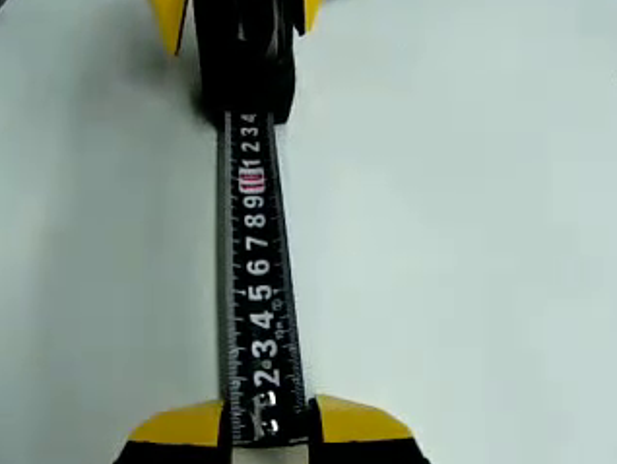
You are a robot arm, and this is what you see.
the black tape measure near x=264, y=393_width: 2.4 centimeters
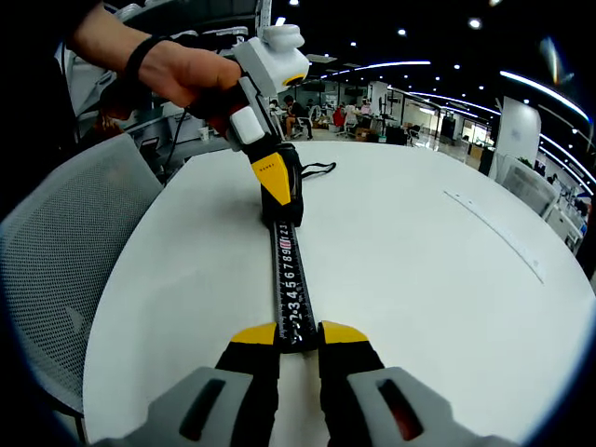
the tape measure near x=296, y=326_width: 2.3 centimeters
